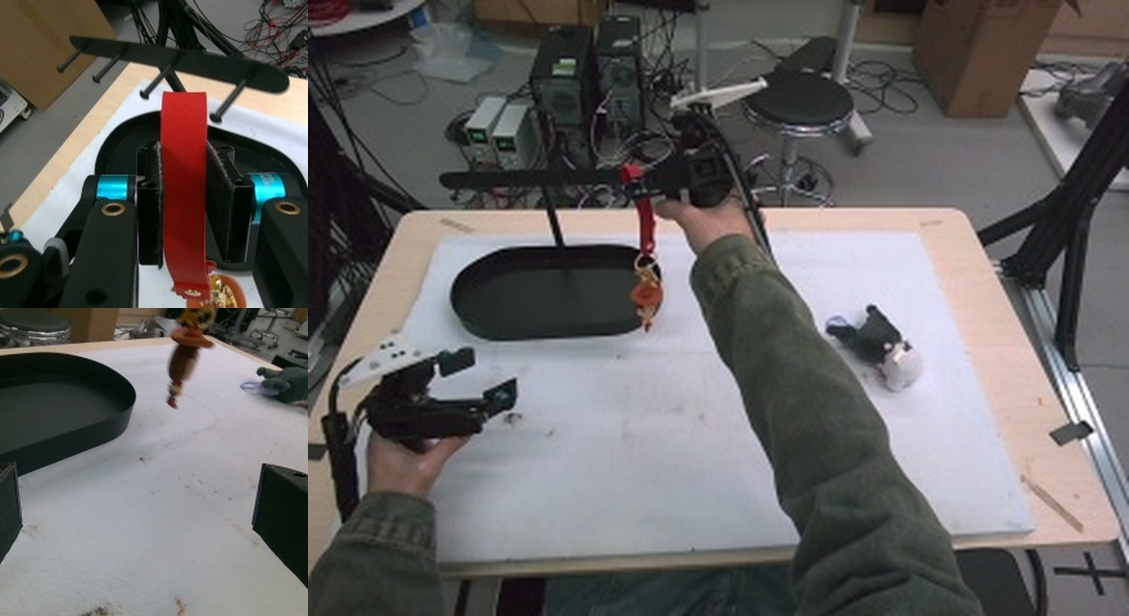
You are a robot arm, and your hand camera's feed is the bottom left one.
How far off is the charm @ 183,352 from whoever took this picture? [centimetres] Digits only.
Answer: 25.3
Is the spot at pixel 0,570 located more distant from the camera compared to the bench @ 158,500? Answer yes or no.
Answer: no
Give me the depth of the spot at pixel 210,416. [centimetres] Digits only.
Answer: 41.4
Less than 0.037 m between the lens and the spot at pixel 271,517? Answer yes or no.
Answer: no
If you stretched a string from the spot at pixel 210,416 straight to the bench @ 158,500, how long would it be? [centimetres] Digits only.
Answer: 21.1
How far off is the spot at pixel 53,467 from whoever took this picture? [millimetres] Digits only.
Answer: 234
